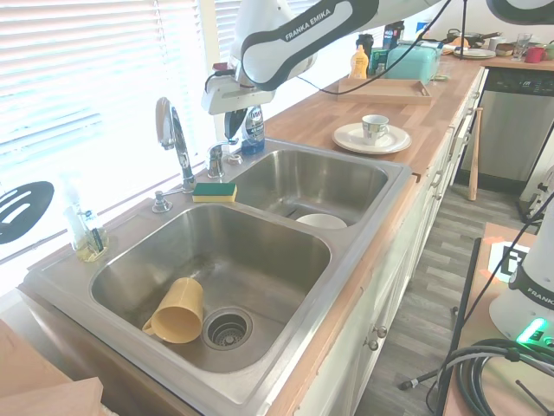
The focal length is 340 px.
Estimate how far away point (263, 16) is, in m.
0.65
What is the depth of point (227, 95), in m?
0.76
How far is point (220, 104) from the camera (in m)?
0.76
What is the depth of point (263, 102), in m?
0.85
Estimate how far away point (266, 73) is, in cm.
59.9
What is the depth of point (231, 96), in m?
0.77
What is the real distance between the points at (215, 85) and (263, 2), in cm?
18.1
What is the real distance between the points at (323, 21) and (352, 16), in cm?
4.5
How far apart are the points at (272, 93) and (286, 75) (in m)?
0.25
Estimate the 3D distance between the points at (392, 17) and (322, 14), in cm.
11.0
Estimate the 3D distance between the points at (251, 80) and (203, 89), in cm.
15.8
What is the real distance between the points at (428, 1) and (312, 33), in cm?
17.5
